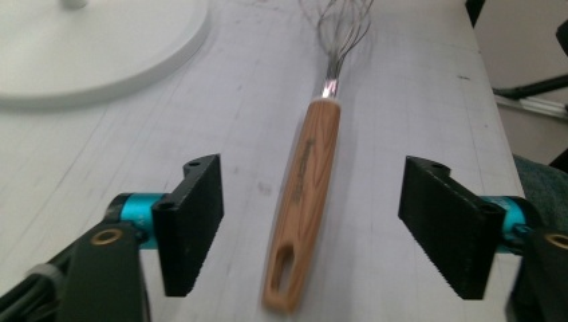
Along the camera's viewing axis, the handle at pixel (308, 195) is 15 centimeters out.
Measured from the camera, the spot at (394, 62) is 25 centimeters away.
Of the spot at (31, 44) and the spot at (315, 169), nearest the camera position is the spot at (315, 169).
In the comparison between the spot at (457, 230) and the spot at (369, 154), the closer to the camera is the spot at (457, 230).
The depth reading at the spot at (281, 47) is 24 centimeters.
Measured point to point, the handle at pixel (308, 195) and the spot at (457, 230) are 8 centimeters apart.
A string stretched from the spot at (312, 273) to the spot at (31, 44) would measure 24 centimeters.
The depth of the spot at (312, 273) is 15 centimeters.
